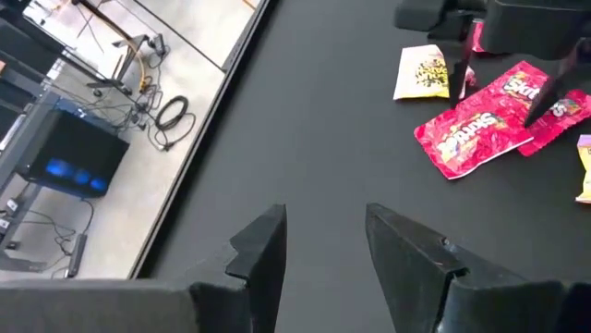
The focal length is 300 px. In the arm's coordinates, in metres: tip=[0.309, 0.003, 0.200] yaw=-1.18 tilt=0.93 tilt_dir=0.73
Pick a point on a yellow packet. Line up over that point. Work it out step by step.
Yellow packet: at (421, 81)
Spot straight below the gripper: (403, 290)
Error right in the picture ≈ 0.059 m
Error up in the picture ≈ 0.220 m
Picture right, in the arm's axes = (cos(yaw), sin(yaw)) = (cos(-1.18), sin(-1.18)) = (0.381, -0.925)
Picture up, in the arm's axes = (-sin(yaw), cos(yaw)) = (0.925, 0.381)
Move = error right * picture right + error up * picture up = 0.059 * (0.381, -0.925) + 0.220 * (0.925, 0.381) = (0.226, 0.029) m
New position = tip + move = (0.309, 0.003) + (0.226, 0.029) = (0.535, 0.032) m
Length of the move = sqrt(0.226^2 + 0.029^2) = 0.228 m
Lined up before the move (within 0.02 m)? 0.228 >= 0.02, so no
